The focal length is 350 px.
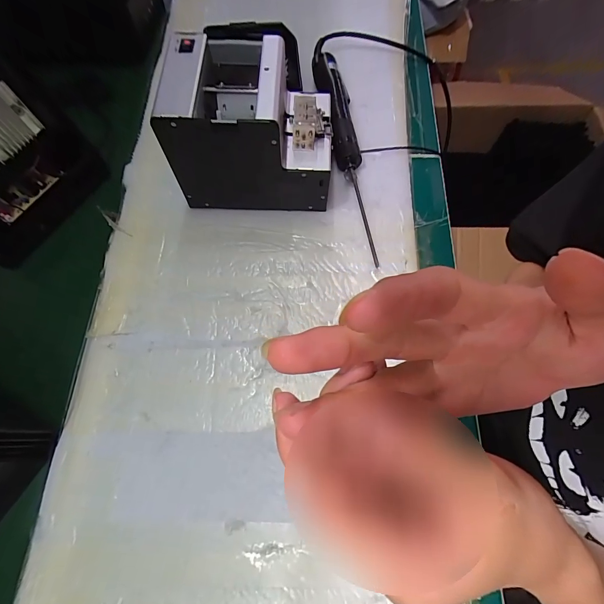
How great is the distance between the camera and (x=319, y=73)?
531 millimetres

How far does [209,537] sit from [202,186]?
1.209 feet

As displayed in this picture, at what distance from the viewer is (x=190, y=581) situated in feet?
1.020

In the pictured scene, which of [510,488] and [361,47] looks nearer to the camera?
[510,488]

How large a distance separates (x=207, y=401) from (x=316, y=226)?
248 mm

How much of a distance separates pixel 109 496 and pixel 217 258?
27.3 centimetres

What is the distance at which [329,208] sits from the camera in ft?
1.504

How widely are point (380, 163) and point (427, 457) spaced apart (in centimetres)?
44.2

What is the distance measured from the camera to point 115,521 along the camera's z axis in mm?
325

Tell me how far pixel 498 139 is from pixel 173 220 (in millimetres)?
1024

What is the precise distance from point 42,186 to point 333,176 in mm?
398

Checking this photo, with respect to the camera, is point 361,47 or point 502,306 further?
point 361,47

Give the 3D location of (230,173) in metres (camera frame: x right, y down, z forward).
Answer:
(-0.080, -0.144, 0.388)

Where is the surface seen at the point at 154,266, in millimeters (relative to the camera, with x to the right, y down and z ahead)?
(-184, -44, 431)

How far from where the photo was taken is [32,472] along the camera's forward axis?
1.170ft

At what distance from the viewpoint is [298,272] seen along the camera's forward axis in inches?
16.71

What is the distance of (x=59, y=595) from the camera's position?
305 mm

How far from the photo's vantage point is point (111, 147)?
0.526 m

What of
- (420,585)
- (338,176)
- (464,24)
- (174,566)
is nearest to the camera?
(420,585)

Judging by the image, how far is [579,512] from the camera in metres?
0.253

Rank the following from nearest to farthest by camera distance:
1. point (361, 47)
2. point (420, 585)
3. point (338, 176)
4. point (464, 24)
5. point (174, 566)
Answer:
point (420, 585)
point (174, 566)
point (338, 176)
point (361, 47)
point (464, 24)

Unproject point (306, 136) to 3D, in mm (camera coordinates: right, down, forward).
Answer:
(6, -191, 400)

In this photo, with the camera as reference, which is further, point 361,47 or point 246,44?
point 361,47
